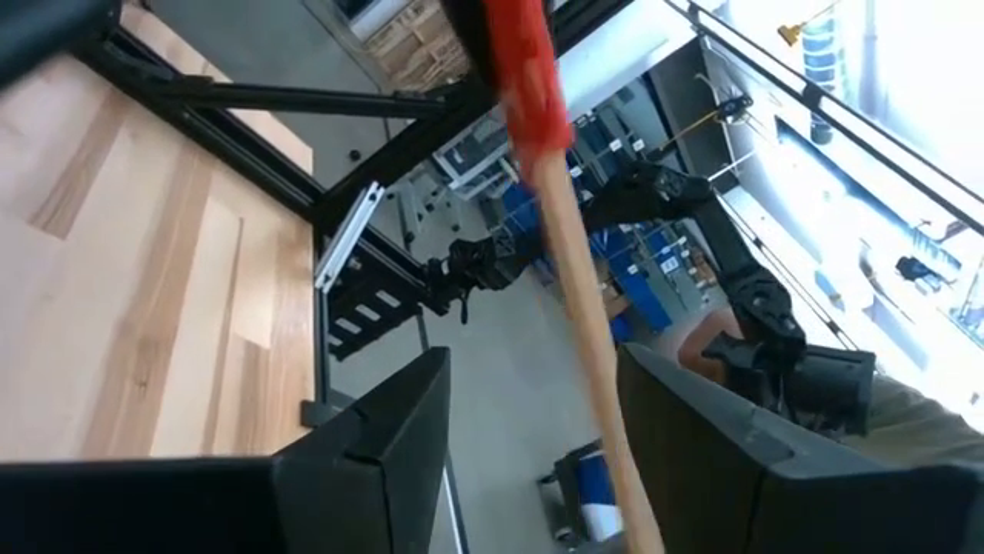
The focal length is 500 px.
Query: How far the fingers are from the wooden handle?
Result: 4.6 cm
